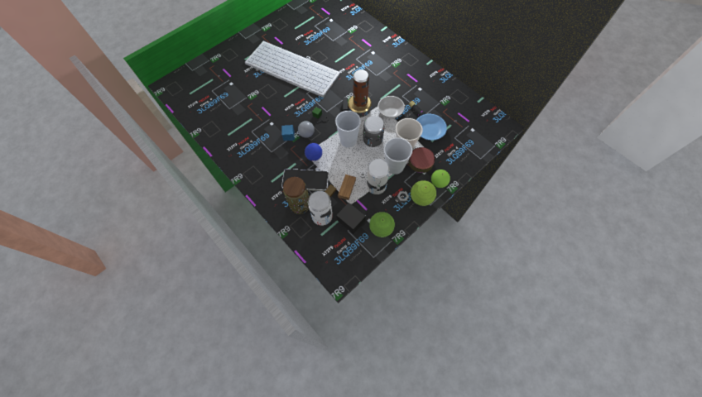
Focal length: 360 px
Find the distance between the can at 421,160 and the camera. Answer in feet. about 3.9 ft
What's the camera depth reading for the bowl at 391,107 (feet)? about 4.3 ft
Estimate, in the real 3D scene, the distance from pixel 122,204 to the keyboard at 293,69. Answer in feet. about 5.0 ft
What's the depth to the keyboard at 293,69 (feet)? about 4.5 ft
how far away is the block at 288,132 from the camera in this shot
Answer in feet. about 4.0 ft
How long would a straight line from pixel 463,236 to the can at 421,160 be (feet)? about 3.5 ft
